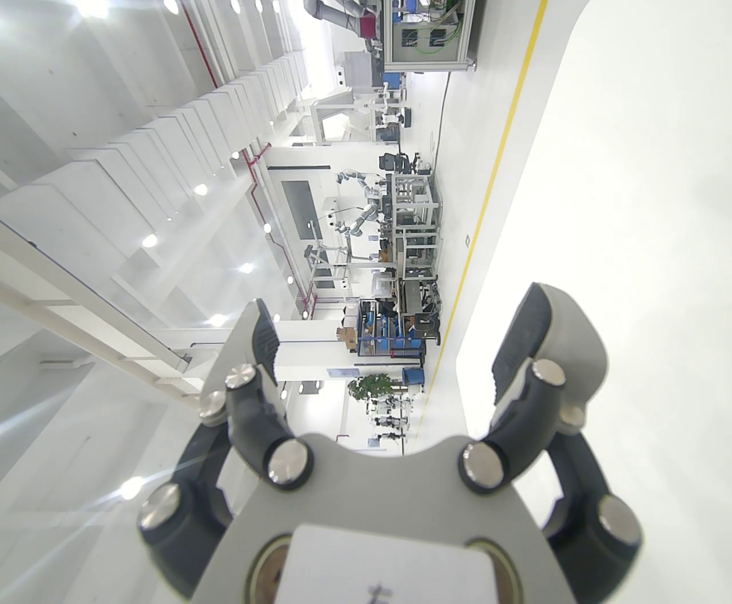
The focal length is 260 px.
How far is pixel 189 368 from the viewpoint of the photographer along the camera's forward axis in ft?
10.357

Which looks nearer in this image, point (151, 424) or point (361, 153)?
point (151, 424)

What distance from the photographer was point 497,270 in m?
0.632

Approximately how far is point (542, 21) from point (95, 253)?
3589 mm

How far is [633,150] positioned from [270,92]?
547.0cm

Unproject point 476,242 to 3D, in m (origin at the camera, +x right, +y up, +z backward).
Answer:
(0.907, 0.408, -2.623)

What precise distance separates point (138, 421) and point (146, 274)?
186.5 centimetres

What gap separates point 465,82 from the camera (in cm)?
287.1

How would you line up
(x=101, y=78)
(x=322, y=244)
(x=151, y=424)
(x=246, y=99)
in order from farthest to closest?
(x=322, y=244), (x=246, y=99), (x=151, y=424), (x=101, y=78)

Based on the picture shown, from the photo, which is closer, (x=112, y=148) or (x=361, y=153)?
(x=112, y=148)

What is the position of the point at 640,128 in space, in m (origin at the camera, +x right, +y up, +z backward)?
(0.265, 0.161, -0.268)

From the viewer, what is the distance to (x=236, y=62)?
13.604ft

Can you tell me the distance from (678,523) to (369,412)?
6833mm

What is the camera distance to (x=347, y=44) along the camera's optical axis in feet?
17.012

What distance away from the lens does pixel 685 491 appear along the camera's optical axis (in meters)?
0.225

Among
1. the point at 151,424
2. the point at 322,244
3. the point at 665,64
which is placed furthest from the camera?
the point at 322,244

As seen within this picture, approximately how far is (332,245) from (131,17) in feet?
13.779

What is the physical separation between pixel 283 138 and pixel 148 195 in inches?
160.72

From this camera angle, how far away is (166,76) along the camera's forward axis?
326.9cm

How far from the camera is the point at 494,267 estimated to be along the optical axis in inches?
25.39

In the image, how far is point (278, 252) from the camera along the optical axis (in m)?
5.884

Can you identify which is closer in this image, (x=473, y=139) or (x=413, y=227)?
(x=473, y=139)

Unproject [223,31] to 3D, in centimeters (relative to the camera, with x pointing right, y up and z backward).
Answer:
(-248.8, 378.5, -384.9)
